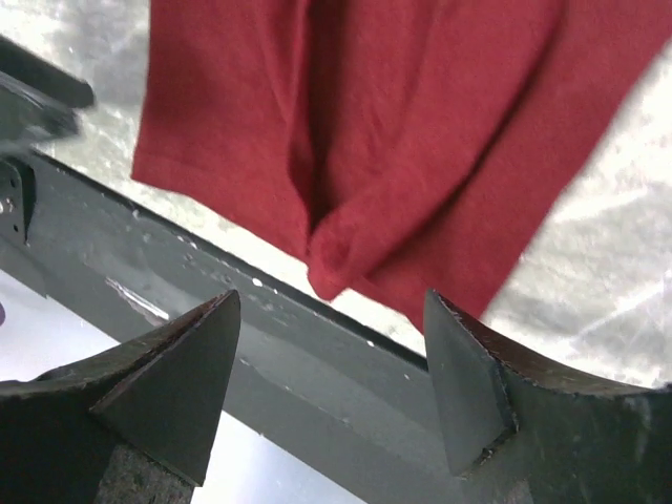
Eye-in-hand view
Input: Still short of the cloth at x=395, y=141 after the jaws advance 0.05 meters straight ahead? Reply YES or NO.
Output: YES.
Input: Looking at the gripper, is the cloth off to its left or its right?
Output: Right.
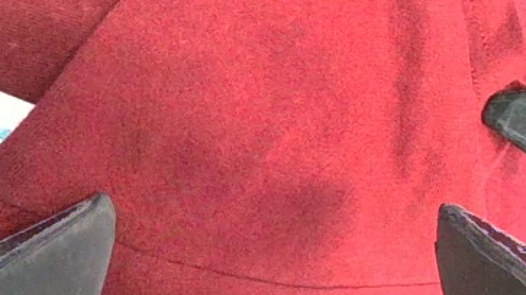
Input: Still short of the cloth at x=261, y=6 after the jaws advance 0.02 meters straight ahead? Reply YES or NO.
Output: YES.
